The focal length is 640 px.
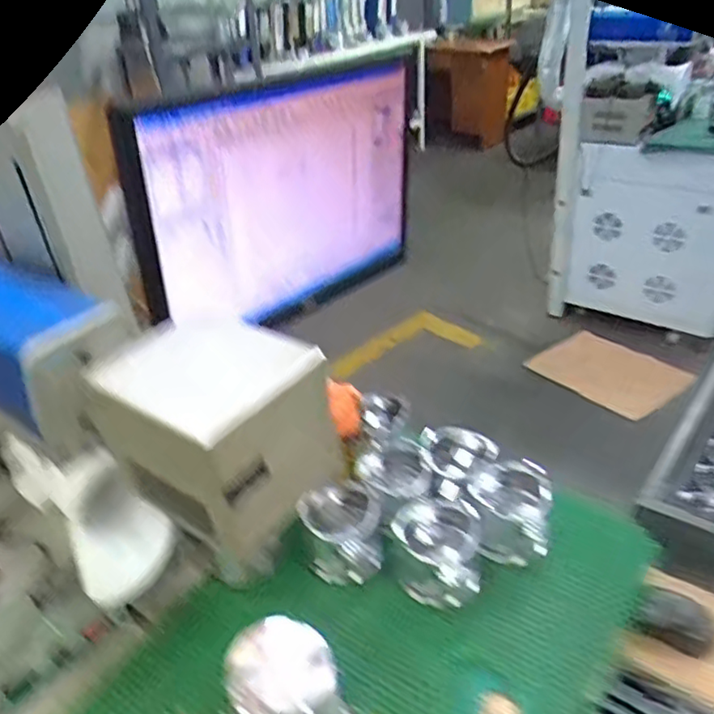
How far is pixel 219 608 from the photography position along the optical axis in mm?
773

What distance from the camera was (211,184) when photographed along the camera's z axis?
68.2cm

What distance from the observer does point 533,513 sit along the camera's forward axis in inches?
29.90

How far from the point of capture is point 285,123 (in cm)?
72.7

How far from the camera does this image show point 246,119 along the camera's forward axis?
67.7cm

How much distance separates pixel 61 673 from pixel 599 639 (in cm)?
60.6

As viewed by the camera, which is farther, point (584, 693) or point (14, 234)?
point (584, 693)

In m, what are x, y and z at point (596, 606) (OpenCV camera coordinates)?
(0.283, 0.295, 0.763)

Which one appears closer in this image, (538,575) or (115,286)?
(115,286)

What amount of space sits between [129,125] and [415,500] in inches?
20.19

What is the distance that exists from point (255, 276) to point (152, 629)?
0.441 m

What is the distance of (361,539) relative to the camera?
2.506ft

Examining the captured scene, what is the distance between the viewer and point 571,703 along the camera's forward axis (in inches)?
26.96

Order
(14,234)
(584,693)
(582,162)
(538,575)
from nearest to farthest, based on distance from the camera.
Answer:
(14,234), (584,693), (538,575), (582,162)

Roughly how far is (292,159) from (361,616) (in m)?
0.537

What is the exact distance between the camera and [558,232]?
2793 millimetres

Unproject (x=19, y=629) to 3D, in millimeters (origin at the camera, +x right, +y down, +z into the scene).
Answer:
(-349, 281, 666)

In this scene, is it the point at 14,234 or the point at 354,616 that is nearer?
the point at 14,234

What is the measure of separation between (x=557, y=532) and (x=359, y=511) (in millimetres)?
254

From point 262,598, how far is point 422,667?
0.678 feet

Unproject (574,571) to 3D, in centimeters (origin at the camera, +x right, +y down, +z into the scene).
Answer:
(26.7, 26.3, 79.3)

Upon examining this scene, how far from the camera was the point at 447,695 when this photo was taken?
2.129 ft

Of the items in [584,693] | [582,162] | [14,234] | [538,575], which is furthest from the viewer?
[582,162]
